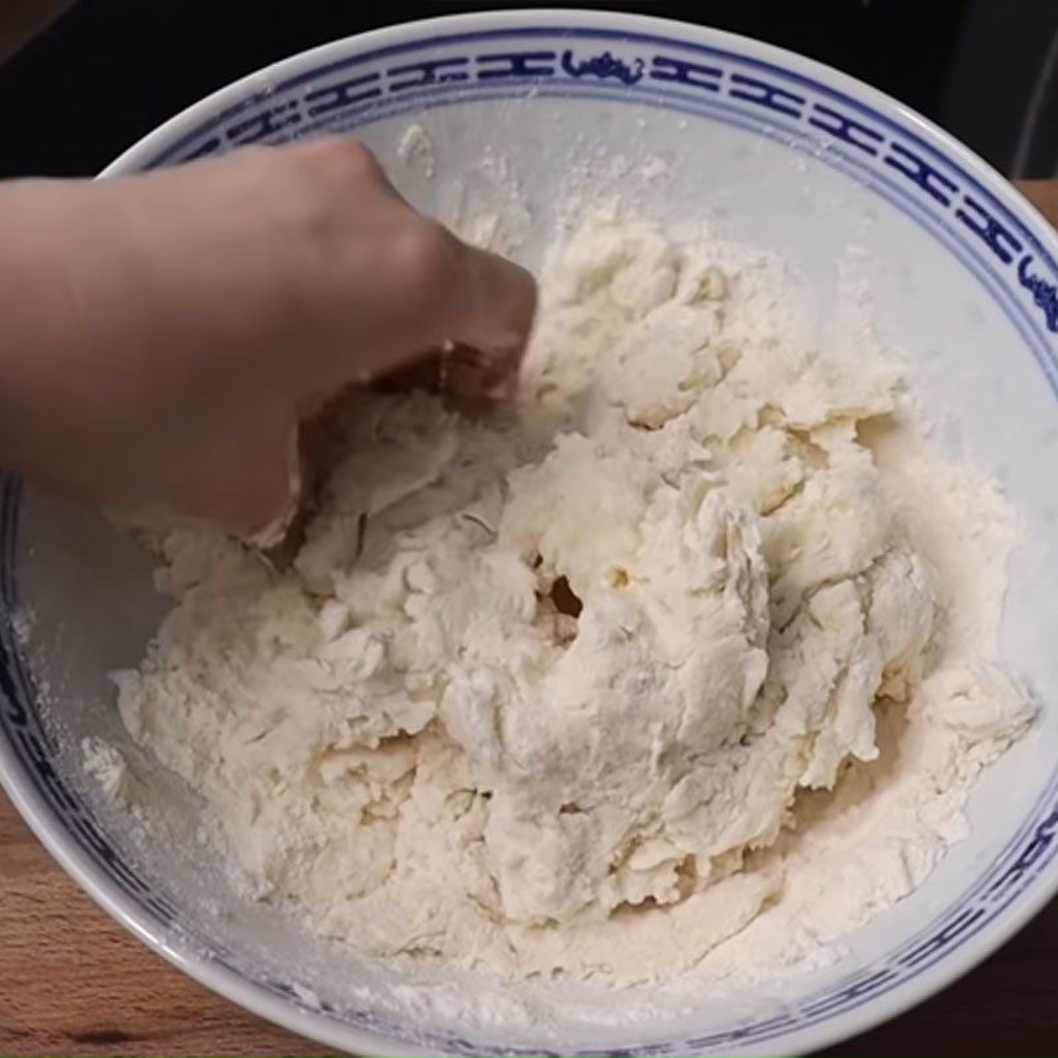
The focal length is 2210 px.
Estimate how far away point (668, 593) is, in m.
0.571
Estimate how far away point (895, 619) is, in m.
0.587
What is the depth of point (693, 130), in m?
0.645
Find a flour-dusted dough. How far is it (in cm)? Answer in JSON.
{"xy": [565, 642], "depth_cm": 58.8}
